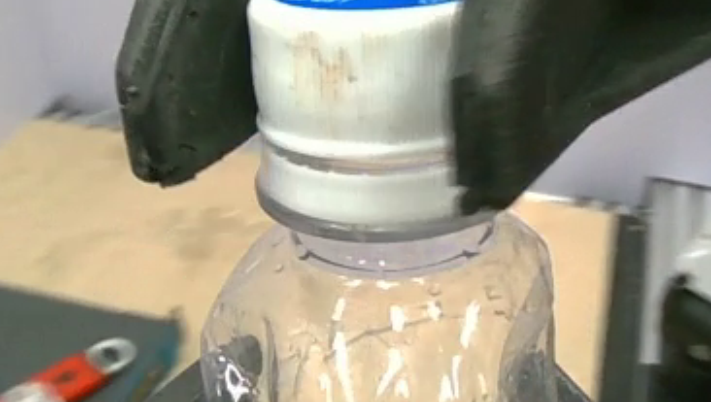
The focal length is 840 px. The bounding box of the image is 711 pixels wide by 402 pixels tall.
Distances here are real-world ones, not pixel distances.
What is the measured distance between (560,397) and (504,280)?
21 mm

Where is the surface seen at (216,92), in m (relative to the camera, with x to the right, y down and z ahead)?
(-0.015, -0.012, 0.096)

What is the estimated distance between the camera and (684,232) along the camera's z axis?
851 mm

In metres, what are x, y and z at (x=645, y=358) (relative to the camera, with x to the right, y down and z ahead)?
(0.261, 0.141, 0.728)

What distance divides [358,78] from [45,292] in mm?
786

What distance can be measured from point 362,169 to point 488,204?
0.59 inches

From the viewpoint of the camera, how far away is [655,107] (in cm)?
86.3

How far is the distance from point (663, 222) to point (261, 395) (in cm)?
83.4

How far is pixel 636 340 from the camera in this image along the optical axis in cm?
74.2

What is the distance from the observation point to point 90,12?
3.275 ft

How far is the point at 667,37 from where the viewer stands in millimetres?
117

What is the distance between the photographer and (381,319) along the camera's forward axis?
0.098m

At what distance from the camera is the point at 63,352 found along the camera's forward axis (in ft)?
2.282

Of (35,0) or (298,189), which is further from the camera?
(35,0)

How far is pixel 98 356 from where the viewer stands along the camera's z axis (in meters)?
0.680

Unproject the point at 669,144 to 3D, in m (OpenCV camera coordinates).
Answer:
(0.342, -0.061, 0.885)

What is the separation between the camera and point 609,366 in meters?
0.722

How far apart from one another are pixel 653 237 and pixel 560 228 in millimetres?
97

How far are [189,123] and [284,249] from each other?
2.2 centimetres

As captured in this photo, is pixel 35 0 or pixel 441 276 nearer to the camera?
pixel 441 276

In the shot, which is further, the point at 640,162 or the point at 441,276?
the point at 640,162

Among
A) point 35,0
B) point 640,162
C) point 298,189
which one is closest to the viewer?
point 298,189

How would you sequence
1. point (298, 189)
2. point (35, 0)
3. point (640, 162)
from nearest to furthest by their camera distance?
point (298, 189) → point (640, 162) → point (35, 0)
